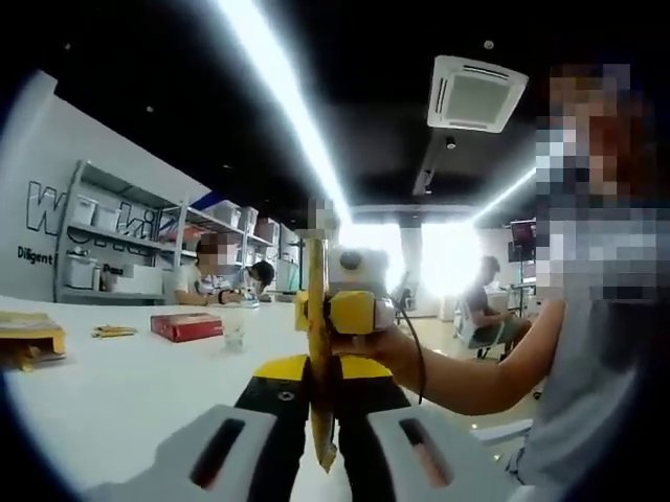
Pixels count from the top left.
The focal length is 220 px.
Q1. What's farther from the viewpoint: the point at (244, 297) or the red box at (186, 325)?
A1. the point at (244, 297)

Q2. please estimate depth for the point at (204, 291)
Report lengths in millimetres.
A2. 1387 mm

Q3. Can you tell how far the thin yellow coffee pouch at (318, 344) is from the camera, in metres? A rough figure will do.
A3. 0.10 m

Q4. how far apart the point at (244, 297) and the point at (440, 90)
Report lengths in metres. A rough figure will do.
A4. 2.38 m

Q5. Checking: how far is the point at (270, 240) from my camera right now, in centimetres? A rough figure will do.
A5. 485 cm

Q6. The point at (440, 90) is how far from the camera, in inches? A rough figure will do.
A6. 54 in

